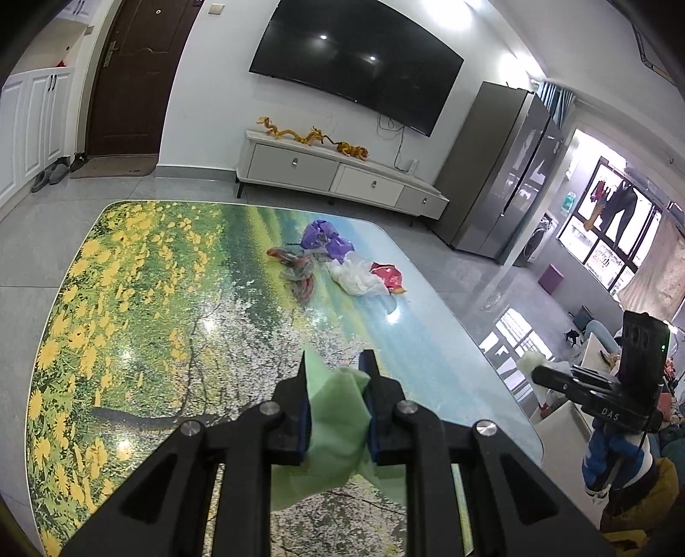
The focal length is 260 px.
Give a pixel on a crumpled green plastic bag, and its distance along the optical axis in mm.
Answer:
[338, 411], 84 mm

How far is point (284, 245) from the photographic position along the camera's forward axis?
1.315 ft

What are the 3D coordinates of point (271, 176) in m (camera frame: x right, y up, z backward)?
(-0.422, 0.703, -1.519)

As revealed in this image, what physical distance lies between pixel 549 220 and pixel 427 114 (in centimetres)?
246.5

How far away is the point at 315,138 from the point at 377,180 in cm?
55.1

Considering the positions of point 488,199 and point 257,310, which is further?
point 488,199

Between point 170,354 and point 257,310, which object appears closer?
point 170,354

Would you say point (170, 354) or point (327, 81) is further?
point (327, 81)

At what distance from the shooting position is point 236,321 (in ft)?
0.849

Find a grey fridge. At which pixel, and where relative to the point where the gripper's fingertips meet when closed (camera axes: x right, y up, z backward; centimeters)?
[505,171], offset (144.4, 104.2, -164.1)

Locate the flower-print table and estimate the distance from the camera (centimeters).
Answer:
[128,300], 21.6 centimeters

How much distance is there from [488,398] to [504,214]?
8.248 feet

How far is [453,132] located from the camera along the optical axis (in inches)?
80.07

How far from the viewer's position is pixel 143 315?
0.213 m

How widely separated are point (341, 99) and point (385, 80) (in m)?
0.372

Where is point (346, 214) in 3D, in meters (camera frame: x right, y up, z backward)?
(0.060, 0.559, -1.928)

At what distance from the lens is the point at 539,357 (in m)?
0.198

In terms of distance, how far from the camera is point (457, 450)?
0.217 ft

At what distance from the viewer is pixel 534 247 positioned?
296.8cm

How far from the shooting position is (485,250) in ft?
7.973
